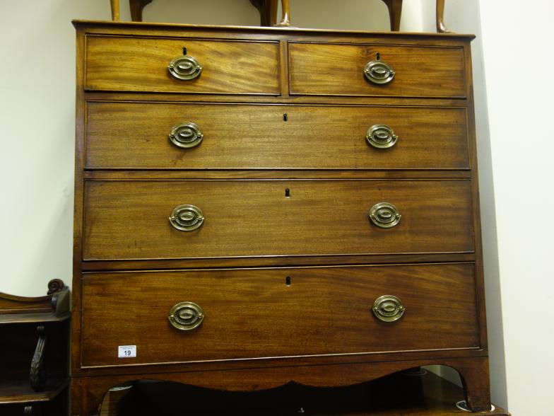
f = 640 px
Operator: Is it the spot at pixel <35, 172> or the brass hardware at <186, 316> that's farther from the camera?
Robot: the spot at pixel <35, 172>
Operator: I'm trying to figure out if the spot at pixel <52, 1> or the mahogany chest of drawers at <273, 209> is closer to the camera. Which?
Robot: the mahogany chest of drawers at <273, 209>
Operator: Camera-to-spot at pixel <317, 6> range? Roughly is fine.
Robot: about 2.1m
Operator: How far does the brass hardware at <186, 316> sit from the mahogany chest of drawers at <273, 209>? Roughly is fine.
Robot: about 0.3m
